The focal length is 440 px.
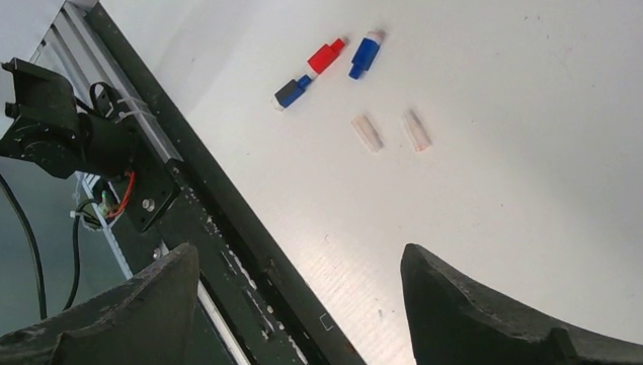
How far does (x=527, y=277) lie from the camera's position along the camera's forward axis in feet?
0.936

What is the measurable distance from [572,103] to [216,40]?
34.5 centimetres

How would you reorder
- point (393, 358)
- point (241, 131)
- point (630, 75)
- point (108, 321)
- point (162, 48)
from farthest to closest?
point (162, 48)
point (241, 131)
point (393, 358)
point (630, 75)
point (108, 321)

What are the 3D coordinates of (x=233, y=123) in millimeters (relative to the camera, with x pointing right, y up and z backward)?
(-88, 59, -437)

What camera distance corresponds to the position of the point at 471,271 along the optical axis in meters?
0.303

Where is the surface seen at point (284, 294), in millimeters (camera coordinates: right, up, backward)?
(-32, -97, -373)

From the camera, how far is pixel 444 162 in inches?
12.86

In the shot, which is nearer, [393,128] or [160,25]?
[393,128]

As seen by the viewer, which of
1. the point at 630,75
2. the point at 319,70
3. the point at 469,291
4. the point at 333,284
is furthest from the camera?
the point at 319,70

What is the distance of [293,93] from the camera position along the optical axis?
15.55 inches

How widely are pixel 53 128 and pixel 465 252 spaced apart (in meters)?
0.360

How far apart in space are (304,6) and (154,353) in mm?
381

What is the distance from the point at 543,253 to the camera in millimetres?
283

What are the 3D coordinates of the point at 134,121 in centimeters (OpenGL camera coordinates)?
(-21.5, 7.0, -49.6)

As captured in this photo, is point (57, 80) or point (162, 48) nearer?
point (57, 80)

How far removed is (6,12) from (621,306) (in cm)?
77.9

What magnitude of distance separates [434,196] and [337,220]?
0.267 feet

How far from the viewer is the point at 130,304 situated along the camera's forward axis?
0.090 metres

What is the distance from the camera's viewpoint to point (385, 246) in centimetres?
33.6

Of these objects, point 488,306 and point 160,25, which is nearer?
point 488,306

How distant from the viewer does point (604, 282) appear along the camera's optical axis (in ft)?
0.867

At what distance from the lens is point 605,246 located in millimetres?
268

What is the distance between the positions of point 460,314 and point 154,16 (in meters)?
0.549
